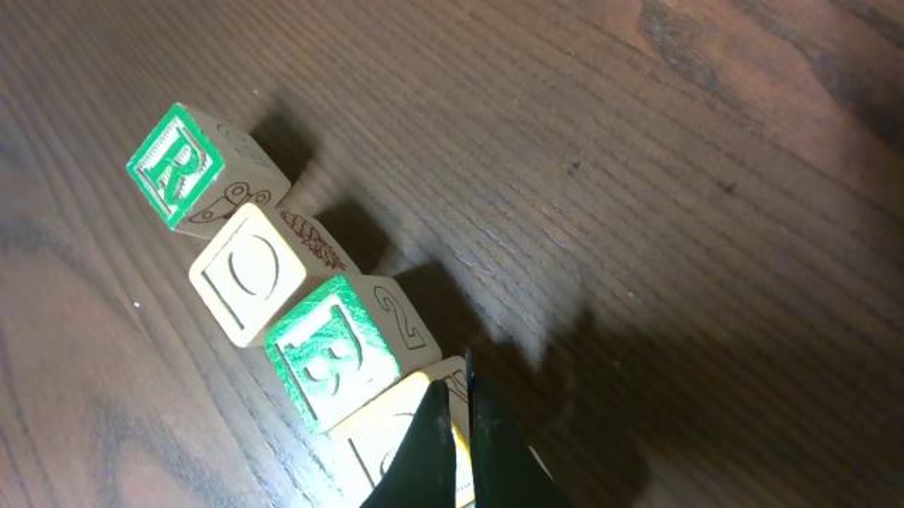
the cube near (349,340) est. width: 4.0 centimeters
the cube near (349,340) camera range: 11.1 centimeters
